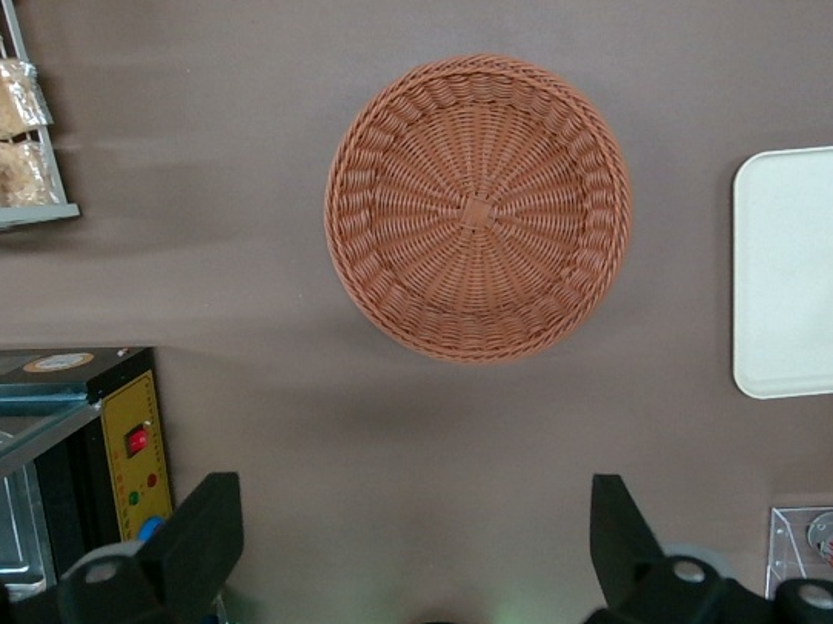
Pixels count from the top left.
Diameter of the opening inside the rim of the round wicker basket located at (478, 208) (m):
0.28
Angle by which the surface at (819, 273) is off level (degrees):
0
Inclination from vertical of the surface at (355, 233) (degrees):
37
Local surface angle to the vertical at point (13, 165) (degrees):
71
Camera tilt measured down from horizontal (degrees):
76
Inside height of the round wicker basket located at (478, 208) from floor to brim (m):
0.05
